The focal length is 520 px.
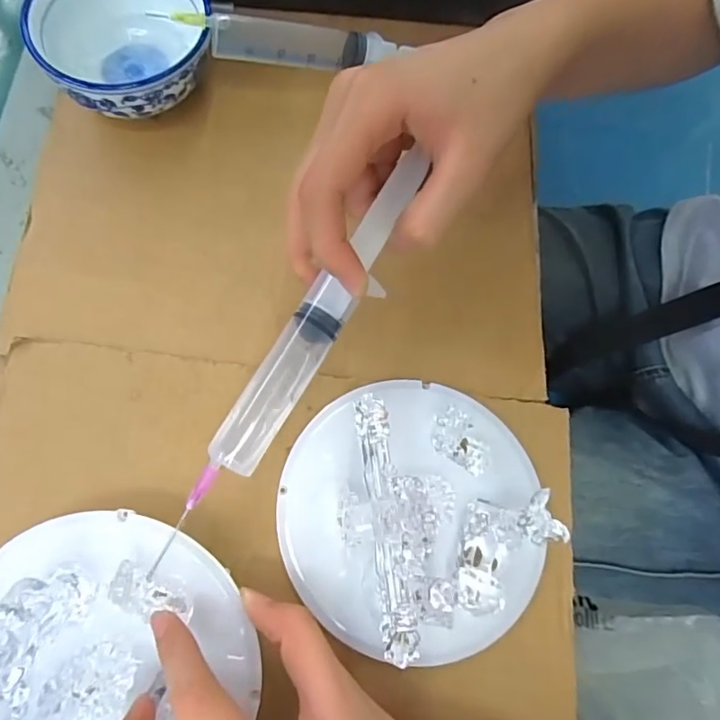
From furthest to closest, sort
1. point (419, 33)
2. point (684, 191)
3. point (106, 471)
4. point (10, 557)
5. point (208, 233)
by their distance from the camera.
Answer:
point (684, 191) → point (419, 33) → point (208, 233) → point (106, 471) → point (10, 557)

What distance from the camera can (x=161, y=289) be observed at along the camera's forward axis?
278mm

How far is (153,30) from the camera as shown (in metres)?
0.303

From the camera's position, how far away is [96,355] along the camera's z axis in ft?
0.847

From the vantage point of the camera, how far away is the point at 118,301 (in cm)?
27.0

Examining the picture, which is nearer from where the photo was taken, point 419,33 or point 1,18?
point 419,33

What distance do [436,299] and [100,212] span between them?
7.94 inches

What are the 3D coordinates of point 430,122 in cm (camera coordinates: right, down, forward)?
(2.4, -8.7, 19.4)

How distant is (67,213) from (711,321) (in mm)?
449

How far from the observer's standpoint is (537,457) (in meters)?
0.295

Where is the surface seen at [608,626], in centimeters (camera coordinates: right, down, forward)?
(20.0, 22.0, 45.6)

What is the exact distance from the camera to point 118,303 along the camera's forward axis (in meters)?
0.270

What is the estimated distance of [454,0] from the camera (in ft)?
1.121

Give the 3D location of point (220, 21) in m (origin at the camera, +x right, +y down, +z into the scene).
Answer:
(-0.075, -0.179, 0.265)

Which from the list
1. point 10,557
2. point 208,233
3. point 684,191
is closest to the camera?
point 10,557

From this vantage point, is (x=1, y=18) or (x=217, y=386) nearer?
(x=217, y=386)

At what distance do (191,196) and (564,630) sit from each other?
12.05 inches

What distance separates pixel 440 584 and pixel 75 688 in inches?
6.22

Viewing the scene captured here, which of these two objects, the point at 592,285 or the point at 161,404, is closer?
the point at 161,404

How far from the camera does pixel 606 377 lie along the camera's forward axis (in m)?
0.485

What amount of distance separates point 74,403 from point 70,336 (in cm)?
3.8

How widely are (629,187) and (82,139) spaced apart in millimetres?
1498

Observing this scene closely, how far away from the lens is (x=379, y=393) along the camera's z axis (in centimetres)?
27.2
